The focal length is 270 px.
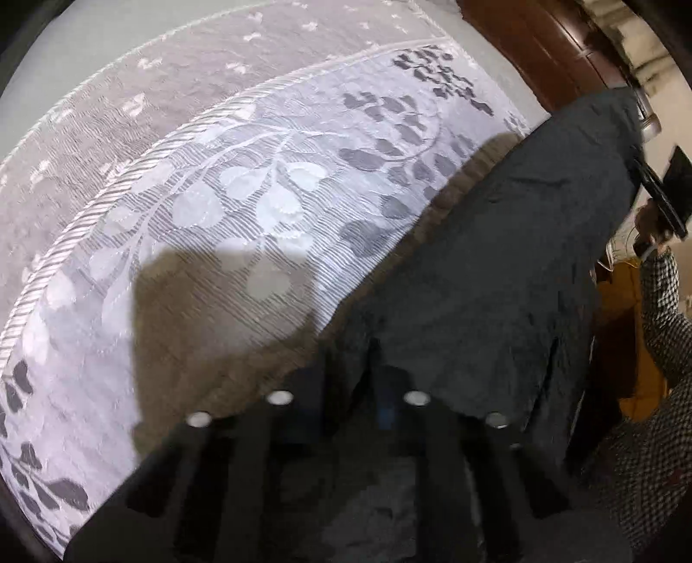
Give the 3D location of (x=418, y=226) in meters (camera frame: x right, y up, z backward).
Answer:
(0.049, 0.041, -0.178)

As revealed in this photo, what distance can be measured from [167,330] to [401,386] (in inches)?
4.18

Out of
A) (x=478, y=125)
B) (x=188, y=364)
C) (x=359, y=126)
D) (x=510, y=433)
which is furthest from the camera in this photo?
(x=478, y=125)

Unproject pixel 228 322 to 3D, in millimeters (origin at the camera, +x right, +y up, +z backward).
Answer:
(-57, -18, -117)

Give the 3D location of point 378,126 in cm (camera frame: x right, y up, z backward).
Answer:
(2.4, 12.7, -18.5)

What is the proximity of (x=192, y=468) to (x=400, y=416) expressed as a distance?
2.48 inches

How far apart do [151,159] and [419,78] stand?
295mm

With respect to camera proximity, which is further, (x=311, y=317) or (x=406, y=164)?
(x=406, y=164)

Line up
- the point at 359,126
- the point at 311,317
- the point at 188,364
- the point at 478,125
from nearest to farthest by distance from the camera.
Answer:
the point at 188,364 → the point at 311,317 → the point at 359,126 → the point at 478,125

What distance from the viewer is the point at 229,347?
11.5 centimetres

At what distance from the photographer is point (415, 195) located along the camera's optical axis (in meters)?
0.183

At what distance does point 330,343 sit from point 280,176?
0.098 m

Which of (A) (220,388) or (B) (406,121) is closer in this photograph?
(A) (220,388)

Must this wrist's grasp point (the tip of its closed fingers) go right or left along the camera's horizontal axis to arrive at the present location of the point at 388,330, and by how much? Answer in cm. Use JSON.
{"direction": "right", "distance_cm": 2.1}

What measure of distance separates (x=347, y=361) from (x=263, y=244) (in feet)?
0.236

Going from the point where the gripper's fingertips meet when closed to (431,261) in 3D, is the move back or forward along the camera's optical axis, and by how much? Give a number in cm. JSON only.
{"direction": "forward", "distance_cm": 2.3}

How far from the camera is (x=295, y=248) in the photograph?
138 millimetres

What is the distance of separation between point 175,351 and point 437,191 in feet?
0.678

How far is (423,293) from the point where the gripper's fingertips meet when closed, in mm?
55

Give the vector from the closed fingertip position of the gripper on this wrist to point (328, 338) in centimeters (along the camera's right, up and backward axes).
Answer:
(-1.0, 0.7, -0.6)

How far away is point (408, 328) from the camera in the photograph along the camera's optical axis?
14.0cm

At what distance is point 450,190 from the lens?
0.203 meters

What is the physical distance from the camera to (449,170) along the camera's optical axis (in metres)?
0.209

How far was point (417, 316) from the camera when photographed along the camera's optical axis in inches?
5.62

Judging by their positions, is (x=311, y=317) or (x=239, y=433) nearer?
(x=239, y=433)

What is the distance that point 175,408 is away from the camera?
0.096 meters

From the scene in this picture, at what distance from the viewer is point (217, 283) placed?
0.118m
